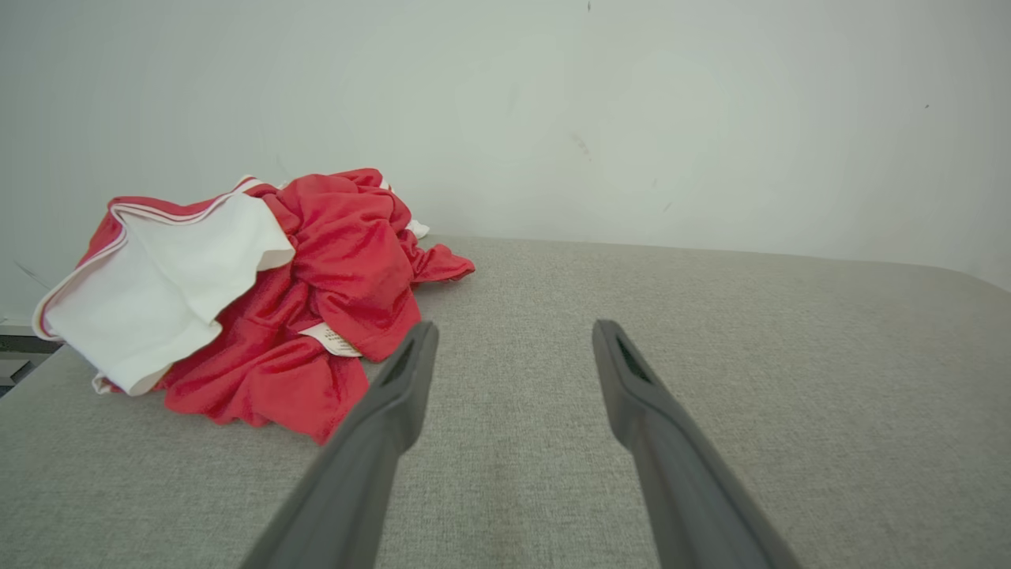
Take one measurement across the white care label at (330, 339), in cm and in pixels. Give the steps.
Physical size ~ 3.2 cm
Endpoints: (310, 327), (358, 356)
Size in pixels = sqrt((358 - 310)**2 + (356 - 327)**2) = 56 px
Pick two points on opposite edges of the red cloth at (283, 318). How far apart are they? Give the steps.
Physical size ~ 18.0 cm
Endpoints: (201, 413), (392, 194)
Size in pixels = sqrt((392 - 201)**2 + (413 - 194)**2) = 291 px
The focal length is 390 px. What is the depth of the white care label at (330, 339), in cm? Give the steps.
Depth = focal length * physical size / size in pixels = 390 * 3.2 / 56 = 22.3 cm
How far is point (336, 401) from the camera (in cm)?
20.3
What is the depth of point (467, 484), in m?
0.183
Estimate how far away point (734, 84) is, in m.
0.538
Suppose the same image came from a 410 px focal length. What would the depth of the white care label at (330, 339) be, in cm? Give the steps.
Depth = focal length * physical size / size in pixels = 410 * 3.2 / 56 = 23.4 cm
